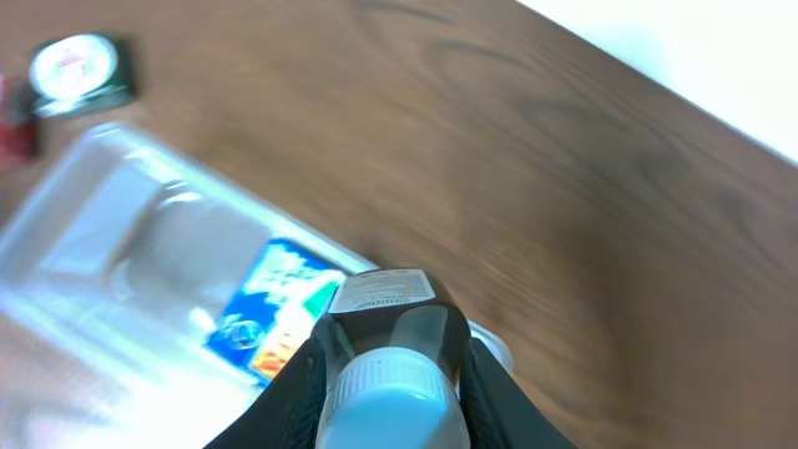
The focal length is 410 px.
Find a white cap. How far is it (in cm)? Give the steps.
Position in the image: (392, 405)
Endpoints: (327, 397), (455, 397)
Span in pixels = 455 − 327 = 128 px
Real span ≈ 2.4 cm
Distance from the camera = focal length × real span ÷ span in pixels = 410 × 2.4 ÷ 128 = 7.7 cm
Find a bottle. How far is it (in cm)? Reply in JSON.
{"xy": [392, 332], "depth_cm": 9.3}
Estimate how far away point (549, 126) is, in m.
0.402
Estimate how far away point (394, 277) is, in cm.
12.5
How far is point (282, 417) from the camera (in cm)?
6.0
